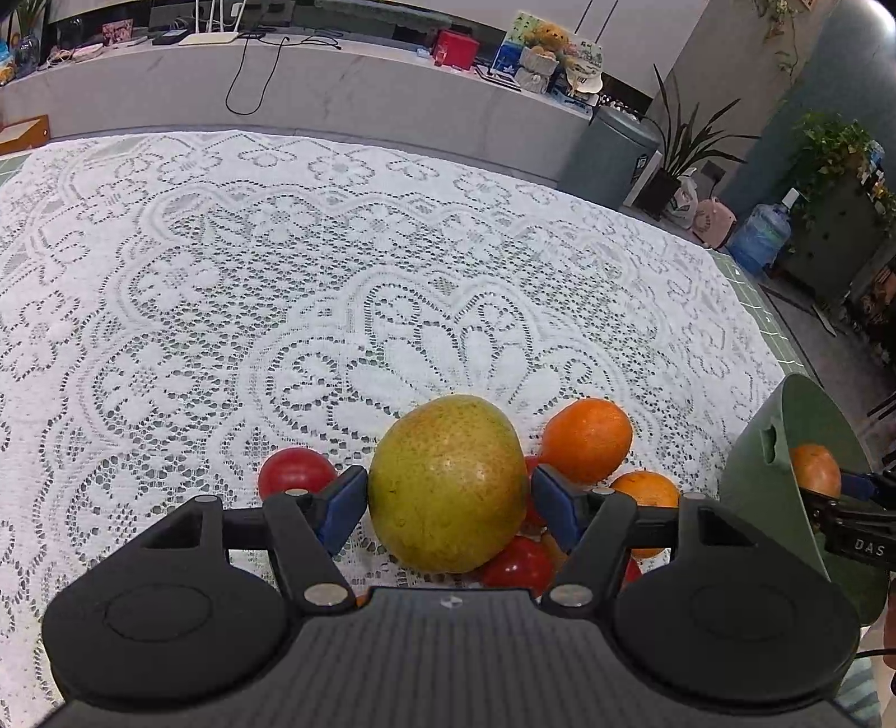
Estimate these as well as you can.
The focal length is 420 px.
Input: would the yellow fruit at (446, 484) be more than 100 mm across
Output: nope
